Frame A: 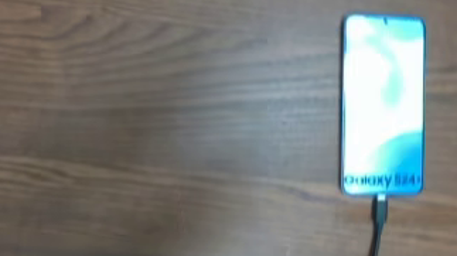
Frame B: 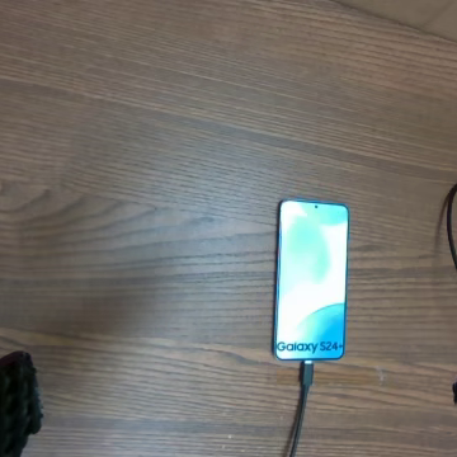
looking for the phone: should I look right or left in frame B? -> Right
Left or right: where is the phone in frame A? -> Right
